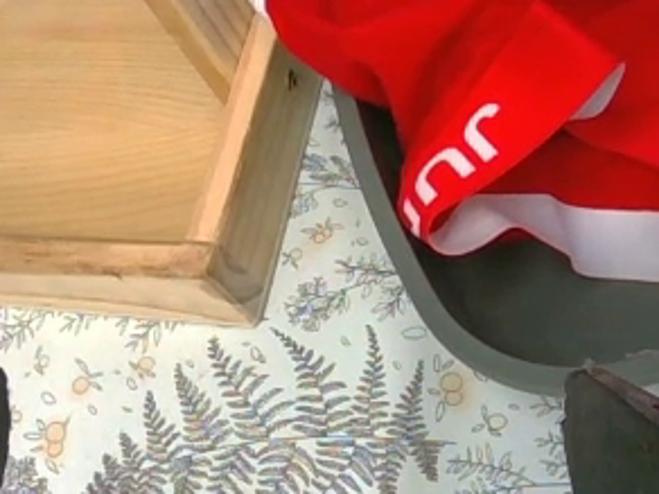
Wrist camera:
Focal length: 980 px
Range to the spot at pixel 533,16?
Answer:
323 millimetres
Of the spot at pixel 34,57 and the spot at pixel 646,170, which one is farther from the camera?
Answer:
The spot at pixel 34,57
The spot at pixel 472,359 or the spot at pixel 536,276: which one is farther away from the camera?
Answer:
The spot at pixel 536,276
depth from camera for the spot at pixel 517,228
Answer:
352 millimetres
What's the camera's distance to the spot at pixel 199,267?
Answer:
387 millimetres
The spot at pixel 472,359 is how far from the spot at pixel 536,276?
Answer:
80 millimetres
